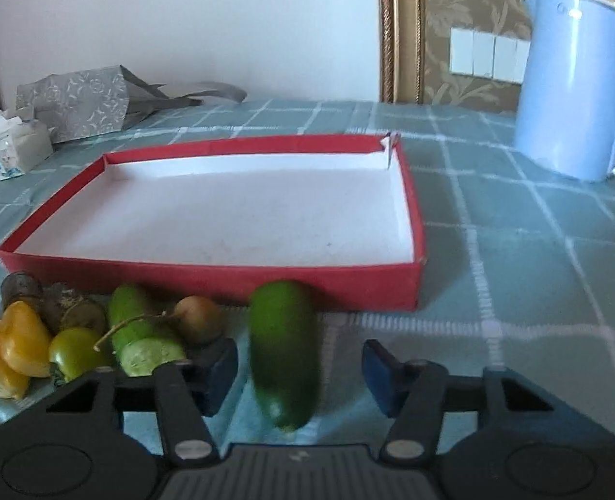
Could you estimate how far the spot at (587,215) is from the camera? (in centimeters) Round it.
28 cm

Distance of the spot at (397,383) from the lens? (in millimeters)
91 mm

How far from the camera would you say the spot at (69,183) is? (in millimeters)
304 mm

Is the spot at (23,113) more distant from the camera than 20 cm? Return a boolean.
true

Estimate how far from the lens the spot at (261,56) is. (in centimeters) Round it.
72 cm

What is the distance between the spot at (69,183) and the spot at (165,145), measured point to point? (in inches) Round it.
4 in

